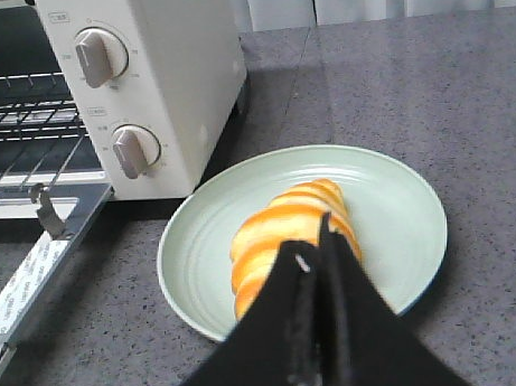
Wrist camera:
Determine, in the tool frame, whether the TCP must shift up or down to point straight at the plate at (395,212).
Down.
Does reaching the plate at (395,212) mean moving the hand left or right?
Right.
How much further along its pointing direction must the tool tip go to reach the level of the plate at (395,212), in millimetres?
261 mm.
